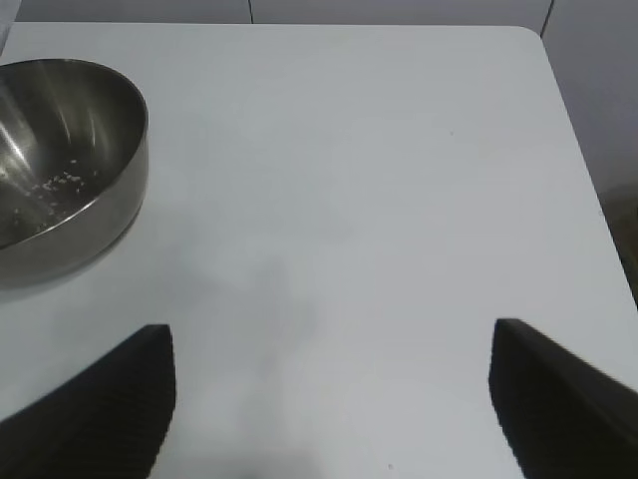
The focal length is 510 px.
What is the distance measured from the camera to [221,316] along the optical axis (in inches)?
15.15

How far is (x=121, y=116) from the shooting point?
44.5 cm

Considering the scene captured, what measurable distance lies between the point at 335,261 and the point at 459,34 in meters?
0.372

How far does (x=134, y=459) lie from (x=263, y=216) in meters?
0.355

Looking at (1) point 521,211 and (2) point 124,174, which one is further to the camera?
(1) point 521,211

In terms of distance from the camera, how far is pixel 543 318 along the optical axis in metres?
0.384

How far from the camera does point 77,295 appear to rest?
0.397 m

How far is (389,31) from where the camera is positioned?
634 millimetres

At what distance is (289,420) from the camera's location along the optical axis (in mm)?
334

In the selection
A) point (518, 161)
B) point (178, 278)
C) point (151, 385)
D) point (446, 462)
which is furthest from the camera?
point (518, 161)

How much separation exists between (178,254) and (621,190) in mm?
814

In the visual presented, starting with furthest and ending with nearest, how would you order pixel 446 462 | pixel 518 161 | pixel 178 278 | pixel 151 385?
pixel 518 161 → pixel 178 278 → pixel 446 462 → pixel 151 385

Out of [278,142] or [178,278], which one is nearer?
[178,278]

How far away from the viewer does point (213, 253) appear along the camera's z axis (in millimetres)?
424

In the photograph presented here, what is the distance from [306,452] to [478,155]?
317mm

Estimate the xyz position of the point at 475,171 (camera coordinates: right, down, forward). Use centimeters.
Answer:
(14.4, -5.4, 48.2)

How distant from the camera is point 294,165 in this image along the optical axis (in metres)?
0.490

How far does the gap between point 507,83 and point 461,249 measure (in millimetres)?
241

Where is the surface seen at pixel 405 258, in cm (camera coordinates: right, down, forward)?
(6.8, 2.5, 42.0)

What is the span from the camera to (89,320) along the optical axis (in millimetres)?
383

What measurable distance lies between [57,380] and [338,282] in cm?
20.9

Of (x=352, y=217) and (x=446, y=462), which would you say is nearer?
(x=446, y=462)

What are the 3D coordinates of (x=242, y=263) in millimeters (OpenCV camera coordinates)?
(-65, 29, 417)
